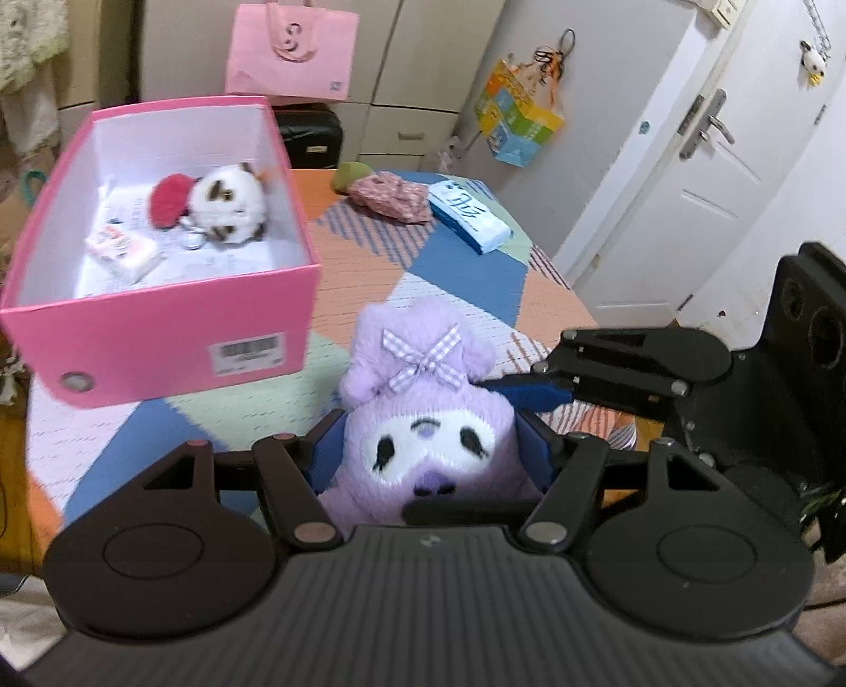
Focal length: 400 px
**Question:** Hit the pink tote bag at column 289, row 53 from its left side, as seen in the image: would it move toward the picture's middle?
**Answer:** yes

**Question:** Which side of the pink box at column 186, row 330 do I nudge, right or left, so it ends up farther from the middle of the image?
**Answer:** right

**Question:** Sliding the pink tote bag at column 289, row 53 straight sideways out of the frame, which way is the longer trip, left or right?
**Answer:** right

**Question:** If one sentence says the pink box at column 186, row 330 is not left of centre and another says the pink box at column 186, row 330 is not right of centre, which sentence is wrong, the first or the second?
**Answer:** the first

